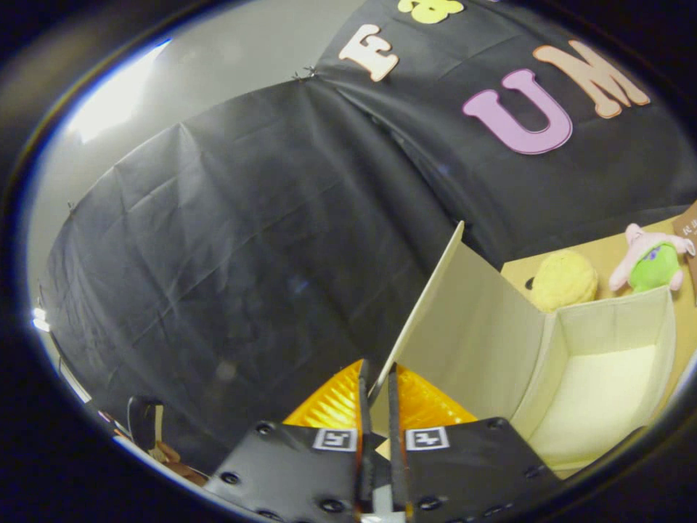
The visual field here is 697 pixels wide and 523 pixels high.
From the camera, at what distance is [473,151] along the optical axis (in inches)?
28.03

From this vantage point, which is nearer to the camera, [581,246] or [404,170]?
[581,246]

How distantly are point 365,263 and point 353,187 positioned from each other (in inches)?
11.67

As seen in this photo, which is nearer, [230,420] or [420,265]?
[230,420]

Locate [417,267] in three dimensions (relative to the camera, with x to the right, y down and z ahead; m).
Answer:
(0.236, 0.023, 0.791)

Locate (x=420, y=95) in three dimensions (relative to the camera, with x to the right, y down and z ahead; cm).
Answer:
(24.6, -75.3, 68.1)

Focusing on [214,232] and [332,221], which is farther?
[332,221]

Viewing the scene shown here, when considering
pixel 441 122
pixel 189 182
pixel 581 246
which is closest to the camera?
pixel 581 246

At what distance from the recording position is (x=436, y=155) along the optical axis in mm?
833

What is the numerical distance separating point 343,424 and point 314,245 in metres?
0.65

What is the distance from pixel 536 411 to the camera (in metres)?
0.20

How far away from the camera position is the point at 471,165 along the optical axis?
756 mm

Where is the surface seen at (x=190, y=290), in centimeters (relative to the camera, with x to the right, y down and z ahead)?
(-45.4, 8.8, 56.7)

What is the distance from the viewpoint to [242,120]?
0.70 meters

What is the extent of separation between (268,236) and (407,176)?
0.56m

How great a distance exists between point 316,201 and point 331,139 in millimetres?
316

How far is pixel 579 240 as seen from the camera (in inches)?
21.79

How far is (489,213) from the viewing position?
80.8 centimetres

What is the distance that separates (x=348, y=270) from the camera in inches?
28.09

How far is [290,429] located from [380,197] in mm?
836

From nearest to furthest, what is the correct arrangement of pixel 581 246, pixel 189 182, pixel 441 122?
pixel 581 246, pixel 189 182, pixel 441 122

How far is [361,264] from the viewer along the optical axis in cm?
73.0

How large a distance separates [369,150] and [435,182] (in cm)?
30.4
